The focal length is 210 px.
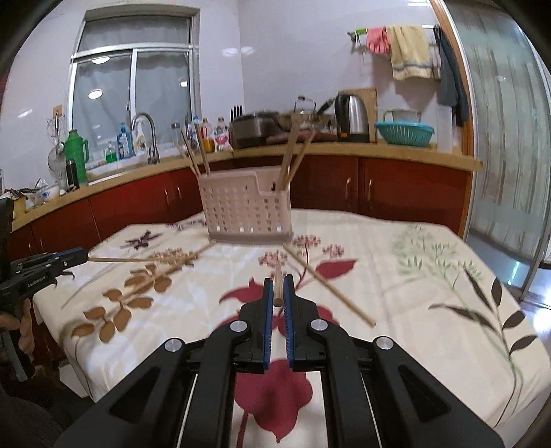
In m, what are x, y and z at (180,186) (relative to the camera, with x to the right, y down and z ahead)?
(-0.459, -0.219, 0.920)

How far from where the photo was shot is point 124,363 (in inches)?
6.39

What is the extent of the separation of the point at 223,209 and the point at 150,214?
2.066 ft

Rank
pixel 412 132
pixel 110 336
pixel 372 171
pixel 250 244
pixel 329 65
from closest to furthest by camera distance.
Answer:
1. pixel 110 336
2. pixel 250 244
3. pixel 372 171
4. pixel 412 132
5. pixel 329 65

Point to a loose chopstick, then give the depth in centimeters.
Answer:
(327,284), 28.7 centimeters

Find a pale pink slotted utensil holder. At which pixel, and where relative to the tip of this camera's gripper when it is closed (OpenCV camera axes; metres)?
(245, 214), offset (-0.063, -0.072, 0.276)

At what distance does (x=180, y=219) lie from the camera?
956mm

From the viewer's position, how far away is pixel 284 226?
1.342 ft

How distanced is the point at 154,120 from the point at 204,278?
1612 millimetres

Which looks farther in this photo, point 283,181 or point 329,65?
point 329,65

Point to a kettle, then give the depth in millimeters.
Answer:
(353, 117), 734 millimeters

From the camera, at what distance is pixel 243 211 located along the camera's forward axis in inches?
15.88

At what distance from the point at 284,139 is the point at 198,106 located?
988mm

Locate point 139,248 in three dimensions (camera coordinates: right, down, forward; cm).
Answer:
(-34.6, 4.0, 45.3)

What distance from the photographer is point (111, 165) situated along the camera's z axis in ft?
3.377

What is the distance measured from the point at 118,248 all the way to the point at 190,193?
56.1cm

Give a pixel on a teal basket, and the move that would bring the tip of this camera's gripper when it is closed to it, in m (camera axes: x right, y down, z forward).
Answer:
[405,133], offset (0.542, -0.458, 0.575)

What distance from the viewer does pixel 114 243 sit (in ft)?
1.645

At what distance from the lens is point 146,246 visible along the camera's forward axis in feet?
1.518

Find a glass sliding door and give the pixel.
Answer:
(506, 138)

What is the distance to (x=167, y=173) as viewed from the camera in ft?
2.813

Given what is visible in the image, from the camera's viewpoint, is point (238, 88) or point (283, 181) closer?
point (283, 181)
